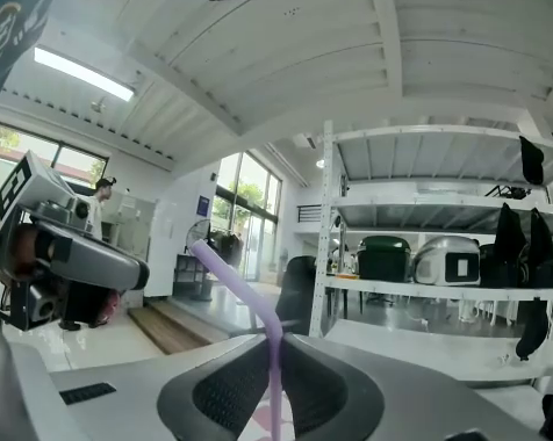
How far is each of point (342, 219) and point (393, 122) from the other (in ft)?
6.21

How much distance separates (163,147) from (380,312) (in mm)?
5104

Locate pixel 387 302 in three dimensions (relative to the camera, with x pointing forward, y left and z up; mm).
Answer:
(3472, -2674, -1903)

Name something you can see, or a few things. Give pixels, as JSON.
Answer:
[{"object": "bendy purple plastic straw", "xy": [275, 396]}]

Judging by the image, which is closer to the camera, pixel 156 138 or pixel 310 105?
pixel 310 105

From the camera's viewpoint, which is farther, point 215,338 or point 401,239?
point 215,338

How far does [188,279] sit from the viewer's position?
11.039 ft

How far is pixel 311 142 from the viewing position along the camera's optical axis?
481.0 centimetres

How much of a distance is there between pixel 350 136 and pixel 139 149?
3.43m

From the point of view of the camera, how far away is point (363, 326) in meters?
1.06

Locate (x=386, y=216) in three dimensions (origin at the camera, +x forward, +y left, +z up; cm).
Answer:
(97.5, -67.1, 4.0)

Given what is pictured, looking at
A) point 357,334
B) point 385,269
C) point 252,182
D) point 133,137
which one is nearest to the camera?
point 385,269

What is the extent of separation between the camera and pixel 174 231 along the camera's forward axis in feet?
10.68

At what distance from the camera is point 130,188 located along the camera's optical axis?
2627 mm

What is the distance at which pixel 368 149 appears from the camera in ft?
3.35

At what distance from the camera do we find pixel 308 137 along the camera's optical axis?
4665 millimetres

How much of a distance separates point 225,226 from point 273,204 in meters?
2.37

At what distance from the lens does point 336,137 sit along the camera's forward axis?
1.00 metres
